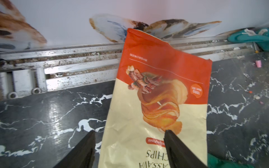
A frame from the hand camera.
What is the projected distance from the fingertips to the orange-and-cream bag at [157, 104] along the approach direction, in cm? Return JSON.
Answer:
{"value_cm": 7.0}
sideways offset the orange-and-cream bag at [157, 104] vs gripper
Measure in cm. Return JSON. Count right as positive.
Answer:
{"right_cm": 4.5}
